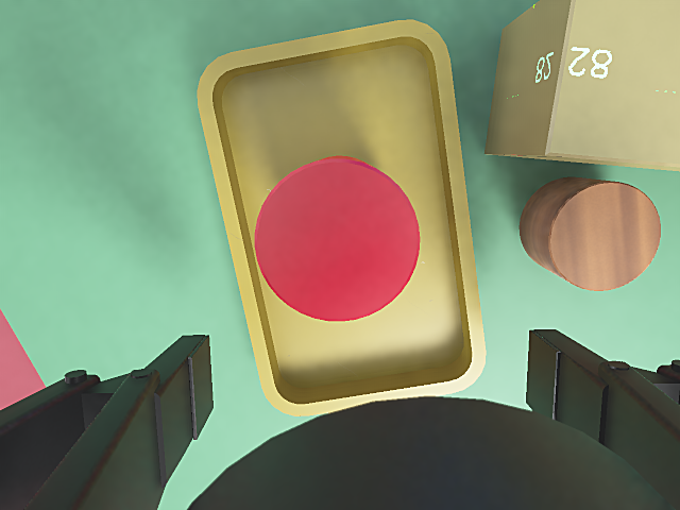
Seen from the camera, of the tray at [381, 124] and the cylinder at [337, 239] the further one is the tray.
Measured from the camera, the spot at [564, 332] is 0.191 m away.
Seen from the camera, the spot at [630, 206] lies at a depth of 0.153 m.
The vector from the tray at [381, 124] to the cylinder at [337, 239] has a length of 0.078 m.
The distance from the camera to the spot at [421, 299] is 0.186 m.
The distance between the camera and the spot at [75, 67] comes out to 0.172 m.
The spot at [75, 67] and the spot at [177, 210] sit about 0.060 m from each other.
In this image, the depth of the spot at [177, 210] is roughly 0.183 m.
